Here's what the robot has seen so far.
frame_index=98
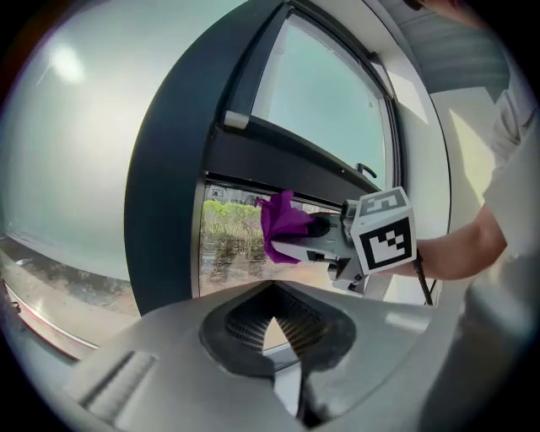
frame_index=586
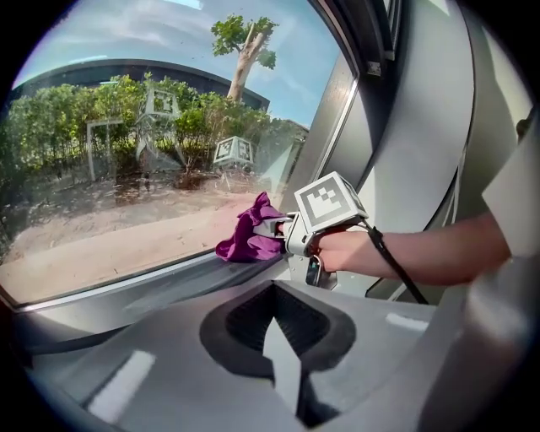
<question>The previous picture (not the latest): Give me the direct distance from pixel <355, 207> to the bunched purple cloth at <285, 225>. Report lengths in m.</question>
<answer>Roughly 0.104 m.</answer>
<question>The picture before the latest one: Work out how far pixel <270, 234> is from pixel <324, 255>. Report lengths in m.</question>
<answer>Roughly 0.081 m in a straight line.</answer>
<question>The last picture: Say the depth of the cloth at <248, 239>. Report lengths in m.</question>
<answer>The cloth at <248, 239> sits about 0.254 m away.</answer>
